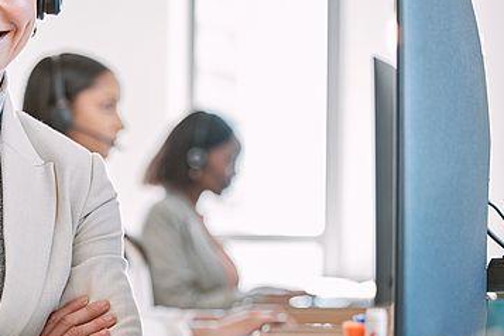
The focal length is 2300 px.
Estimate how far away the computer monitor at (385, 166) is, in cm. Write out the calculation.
Opposite edges: (384, 60), (385, 306)
Real size ≈ 26.8 cm
Size in pixels = √((385 − 384)² + (306 − 60)²) = 246 px
Distance = focal length × real size / size in pixels = 2300 × 26.8 / 246 = 250.6 cm
